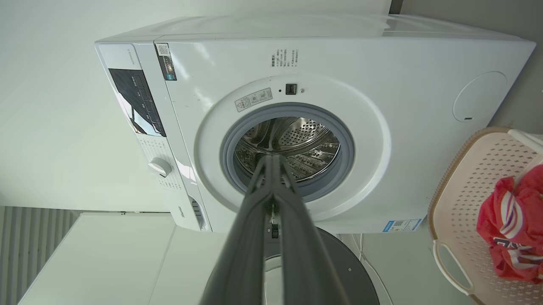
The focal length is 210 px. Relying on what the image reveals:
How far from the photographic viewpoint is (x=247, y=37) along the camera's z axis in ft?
1.186

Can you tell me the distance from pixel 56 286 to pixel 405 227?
6.380ft

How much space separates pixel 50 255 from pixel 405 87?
7.889 feet

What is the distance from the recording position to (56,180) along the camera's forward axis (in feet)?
4.627

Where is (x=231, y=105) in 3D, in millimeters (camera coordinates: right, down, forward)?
(-83, -98, 453)

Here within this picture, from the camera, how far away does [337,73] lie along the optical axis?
391 mm

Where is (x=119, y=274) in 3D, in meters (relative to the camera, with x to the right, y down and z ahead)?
(-0.942, 0.776, 1.285)

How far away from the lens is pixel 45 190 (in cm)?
147.7

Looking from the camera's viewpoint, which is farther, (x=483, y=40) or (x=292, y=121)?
(x=292, y=121)

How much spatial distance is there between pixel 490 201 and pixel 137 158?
151.6cm

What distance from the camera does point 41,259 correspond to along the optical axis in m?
1.465

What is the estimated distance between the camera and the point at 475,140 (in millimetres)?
381

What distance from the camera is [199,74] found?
39.6 cm

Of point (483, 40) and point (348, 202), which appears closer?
point (483, 40)

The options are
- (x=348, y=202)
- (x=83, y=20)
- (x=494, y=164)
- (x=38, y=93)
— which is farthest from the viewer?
(x=38, y=93)

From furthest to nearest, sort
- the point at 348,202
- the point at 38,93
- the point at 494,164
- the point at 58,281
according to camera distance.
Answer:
1. the point at 58,281
2. the point at 38,93
3. the point at 348,202
4. the point at 494,164

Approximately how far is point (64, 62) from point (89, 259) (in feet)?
4.063

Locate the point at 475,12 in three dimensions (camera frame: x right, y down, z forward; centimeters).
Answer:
(52.5, -35.4, 50.4)

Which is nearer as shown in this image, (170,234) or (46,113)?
(46,113)

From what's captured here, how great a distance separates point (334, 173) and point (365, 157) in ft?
0.304

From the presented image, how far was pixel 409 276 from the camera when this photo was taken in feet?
2.641

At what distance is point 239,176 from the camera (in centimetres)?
59.4

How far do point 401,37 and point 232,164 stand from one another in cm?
44.7
